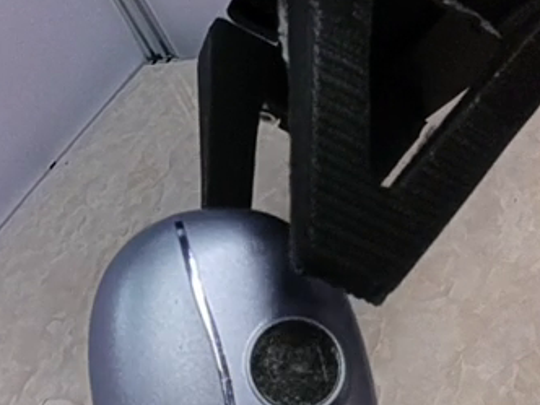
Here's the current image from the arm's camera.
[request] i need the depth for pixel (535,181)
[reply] approx. 37 centimeters
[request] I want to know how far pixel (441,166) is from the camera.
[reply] approx. 9 centimeters
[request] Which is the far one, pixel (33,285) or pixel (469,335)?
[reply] pixel (33,285)
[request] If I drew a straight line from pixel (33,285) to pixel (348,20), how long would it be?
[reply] approx. 51 centimeters
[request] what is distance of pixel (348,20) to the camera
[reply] approx. 8 centimeters
